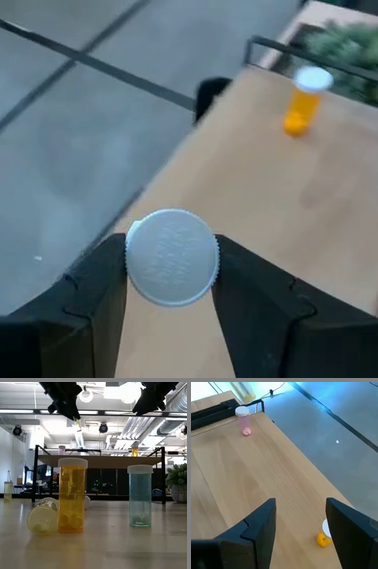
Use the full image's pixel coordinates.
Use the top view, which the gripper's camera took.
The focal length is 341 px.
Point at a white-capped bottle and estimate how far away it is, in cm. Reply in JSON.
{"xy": [171, 257], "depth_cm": 9.4}
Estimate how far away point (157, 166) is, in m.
1.504
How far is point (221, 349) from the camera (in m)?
0.236
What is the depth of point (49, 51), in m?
2.043
